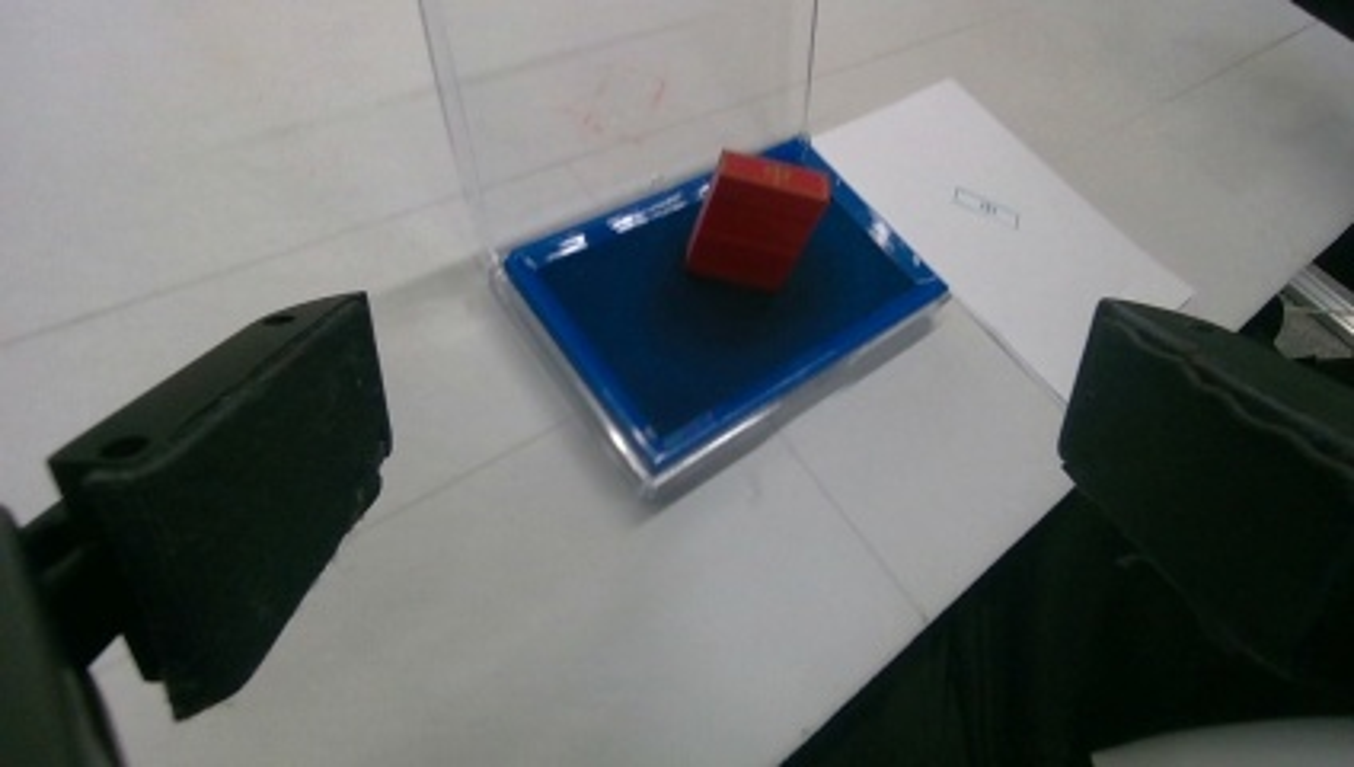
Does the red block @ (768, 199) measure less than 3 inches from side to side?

yes

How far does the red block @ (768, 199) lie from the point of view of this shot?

7.8 inches from the camera.

